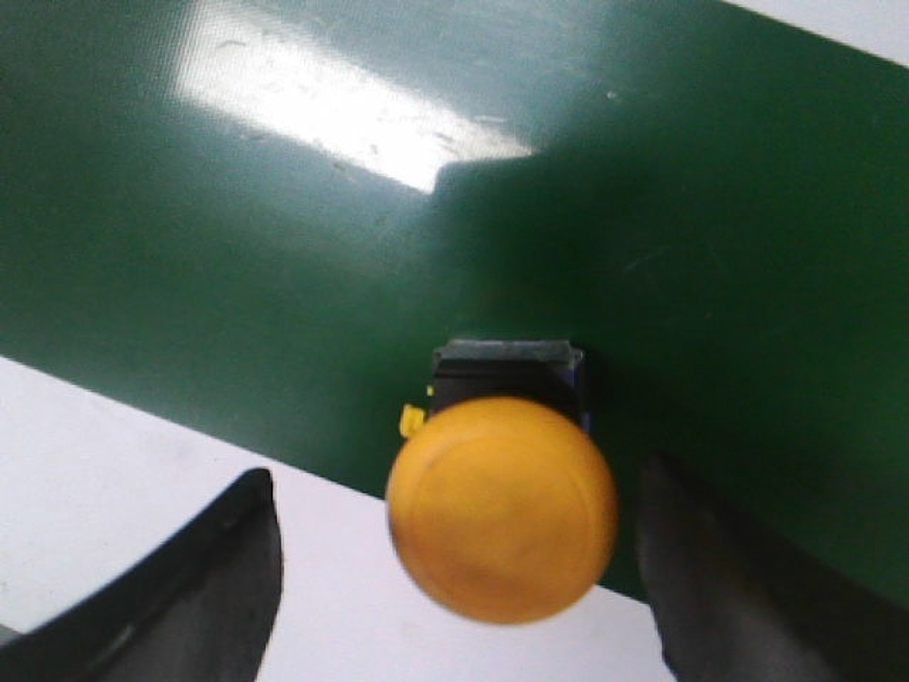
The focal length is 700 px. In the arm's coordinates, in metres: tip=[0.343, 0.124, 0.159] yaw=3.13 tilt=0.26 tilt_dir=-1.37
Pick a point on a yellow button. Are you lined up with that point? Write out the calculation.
Yellow button: at (503, 505)
Spot straight below the gripper: (468, 516)
Offset right in the picture ~ 0.006 m
Offset up in the picture ~ 0.008 m
Picture right, in the arm's axes = (cos(yaw), sin(yaw)) = (cos(3.13), sin(3.13)) = (-1.000, 0.012)
Picture up, in the arm's axes = (-sin(yaw), cos(yaw)) = (-0.012, -1.000)
Move = offset right * picture right + offset up * picture up = 0.006 * (-1.000, 0.012) + 0.008 * (-0.012, -1.000) = (-0.006, -0.008) m
Goal = tip + move = (0.343, 0.124) + (-0.006, -0.008) = (0.337, 0.116) m
Distance to move = sqrt((-0.006)**2 + (-0.008)**2) = 0.010 m
Lined up (within 0.02 m)? 0.010 < 0.02, so yes
